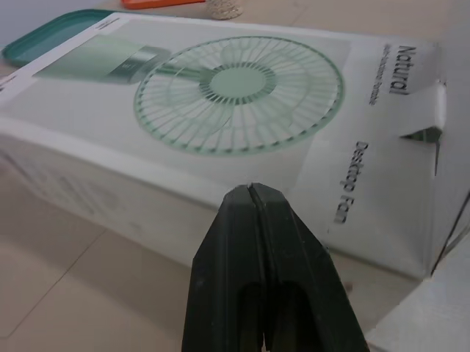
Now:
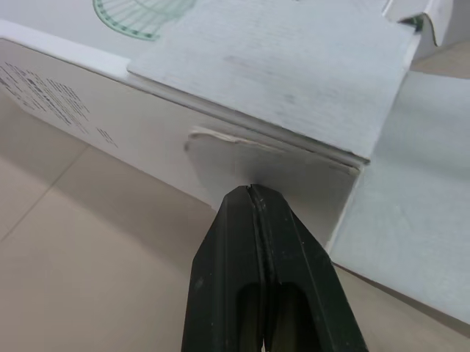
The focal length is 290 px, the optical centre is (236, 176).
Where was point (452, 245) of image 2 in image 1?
out of view
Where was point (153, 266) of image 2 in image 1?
out of view
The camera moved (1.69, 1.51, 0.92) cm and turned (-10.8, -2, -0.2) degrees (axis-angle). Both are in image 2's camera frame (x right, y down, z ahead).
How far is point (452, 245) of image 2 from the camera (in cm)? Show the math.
Match in image 1: out of view, so can't triangulate
Depth ≈ 13.8 cm
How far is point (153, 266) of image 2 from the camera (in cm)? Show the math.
Match in image 1: out of view, so can't triangulate
Depth ≈ 15.5 cm
